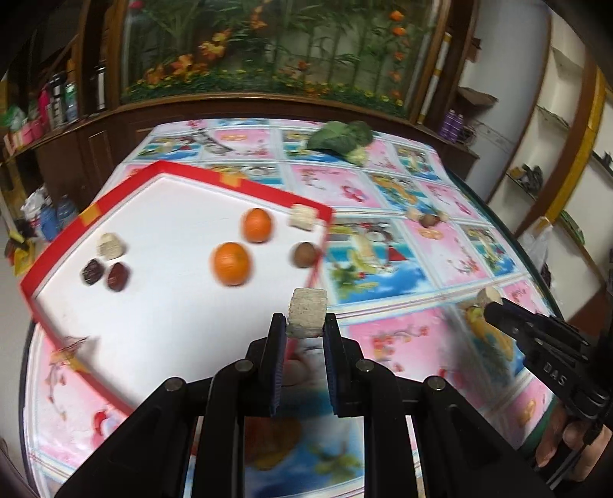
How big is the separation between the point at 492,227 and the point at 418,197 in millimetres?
208

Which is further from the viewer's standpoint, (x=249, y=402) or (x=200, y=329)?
(x=200, y=329)

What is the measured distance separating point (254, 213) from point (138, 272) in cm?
11.9

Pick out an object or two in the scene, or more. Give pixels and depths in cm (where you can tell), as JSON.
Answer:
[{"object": "planted glass case", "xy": [267, 50]}, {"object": "red-edged white tray", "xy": [172, 313], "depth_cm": 15.6}, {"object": "brown round fruit", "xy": [304, 254], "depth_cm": 20.6}]

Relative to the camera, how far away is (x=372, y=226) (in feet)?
0.94

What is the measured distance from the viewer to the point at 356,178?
37.6cm

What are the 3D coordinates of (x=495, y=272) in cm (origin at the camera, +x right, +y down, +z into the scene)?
(30.4, 2.1, 28.3)

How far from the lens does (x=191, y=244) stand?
20.5 centimetres

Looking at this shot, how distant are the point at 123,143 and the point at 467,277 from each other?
1.48 meters

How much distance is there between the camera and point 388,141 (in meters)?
0.51

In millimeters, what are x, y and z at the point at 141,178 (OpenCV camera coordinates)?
(-209, -104, 238)

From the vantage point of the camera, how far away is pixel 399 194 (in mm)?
371

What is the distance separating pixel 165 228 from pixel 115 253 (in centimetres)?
6.1

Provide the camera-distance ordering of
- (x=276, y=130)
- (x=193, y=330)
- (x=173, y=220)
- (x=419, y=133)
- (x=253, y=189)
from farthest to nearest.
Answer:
(x=419, y=133)
(x=276, y=130)
(x=253, y=189)
(x=173, y=220)
(x=193, y=330)

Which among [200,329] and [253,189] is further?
[253,189]

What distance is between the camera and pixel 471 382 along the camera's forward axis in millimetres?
158

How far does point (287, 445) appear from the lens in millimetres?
116

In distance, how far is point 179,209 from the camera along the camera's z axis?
23.4cm
